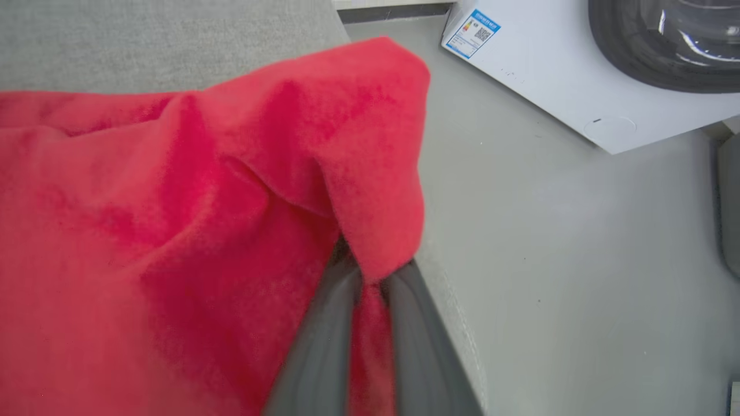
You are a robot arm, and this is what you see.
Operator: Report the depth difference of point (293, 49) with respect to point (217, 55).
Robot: 2.5 cm.
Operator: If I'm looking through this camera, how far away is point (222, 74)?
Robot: 15.5 cm.
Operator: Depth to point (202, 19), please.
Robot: 16.0 cm.
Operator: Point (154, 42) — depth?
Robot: 14.5 cm.
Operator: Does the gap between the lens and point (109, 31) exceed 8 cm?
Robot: Yes.
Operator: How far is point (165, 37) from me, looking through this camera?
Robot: 14.9 cm.
